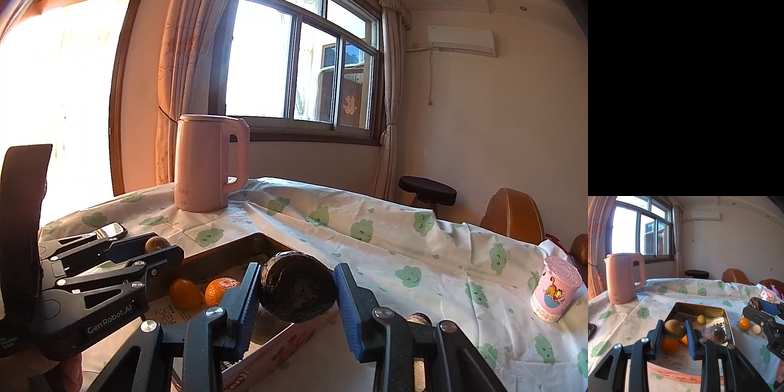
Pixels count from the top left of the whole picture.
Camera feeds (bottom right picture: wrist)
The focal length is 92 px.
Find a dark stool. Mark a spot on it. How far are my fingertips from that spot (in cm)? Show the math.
Where the fingertips would meet: at (674, 323), depth ≈ 13.1 cm
Dark stool: at (696, 273), depth ≈ 197.4 cm
Forward = object depth - fingertip depth = 197.4 - 13.1 = 184.3 cm
Right of the fingertips ≈ 49.6 cm
Down from the fingertips ≈ -60.6 cm
Distance = √(forward² + right² + down²) = √(184.3² + 49.6² + (-60.6)²) = 200.2 cm
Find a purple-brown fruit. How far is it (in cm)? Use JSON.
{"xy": [714, 334], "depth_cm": 15.6}
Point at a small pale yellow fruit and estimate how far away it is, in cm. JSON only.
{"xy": [701, 319], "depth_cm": 23.6}
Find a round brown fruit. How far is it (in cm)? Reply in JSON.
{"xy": [674, 330], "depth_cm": 10.1}
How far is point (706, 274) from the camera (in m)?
1.95
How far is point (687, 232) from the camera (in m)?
2.07
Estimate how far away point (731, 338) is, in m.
0.14
